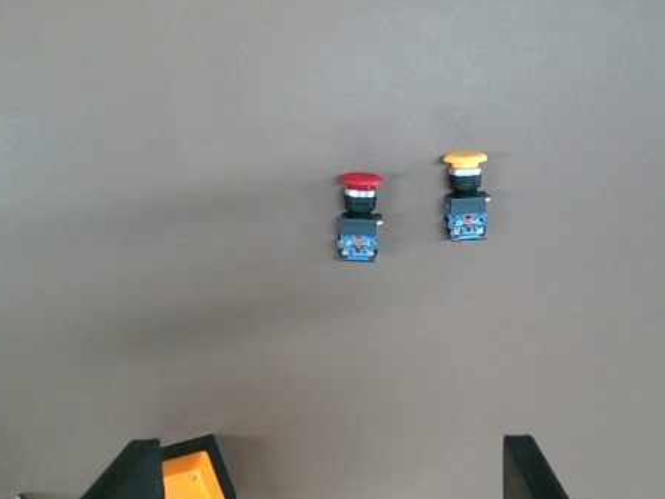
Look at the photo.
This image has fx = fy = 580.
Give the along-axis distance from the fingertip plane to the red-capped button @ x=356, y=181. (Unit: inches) I'd say 14.0 inches.
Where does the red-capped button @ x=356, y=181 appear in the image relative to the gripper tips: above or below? The red-capped button @ x=356, y=181 appears above the gripper tips in the image.
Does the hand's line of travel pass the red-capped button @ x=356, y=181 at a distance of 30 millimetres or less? nope
